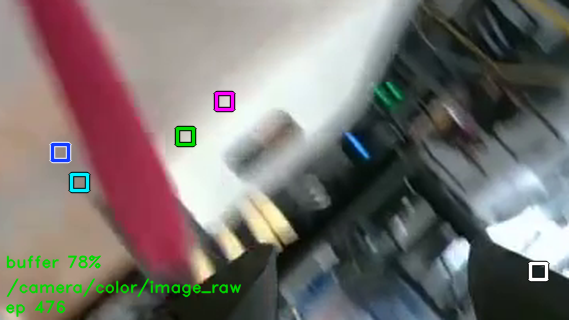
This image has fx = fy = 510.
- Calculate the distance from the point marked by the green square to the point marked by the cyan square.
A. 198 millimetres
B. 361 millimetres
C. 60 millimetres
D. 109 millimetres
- A.
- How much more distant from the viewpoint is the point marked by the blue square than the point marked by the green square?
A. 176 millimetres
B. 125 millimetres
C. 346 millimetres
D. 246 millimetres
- B.
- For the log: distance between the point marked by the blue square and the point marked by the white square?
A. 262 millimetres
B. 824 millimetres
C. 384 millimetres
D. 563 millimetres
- A.
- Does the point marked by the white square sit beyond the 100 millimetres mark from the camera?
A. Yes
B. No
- B.
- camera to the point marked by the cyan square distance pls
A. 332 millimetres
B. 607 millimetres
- A.
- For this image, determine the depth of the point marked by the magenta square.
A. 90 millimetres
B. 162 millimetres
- B.
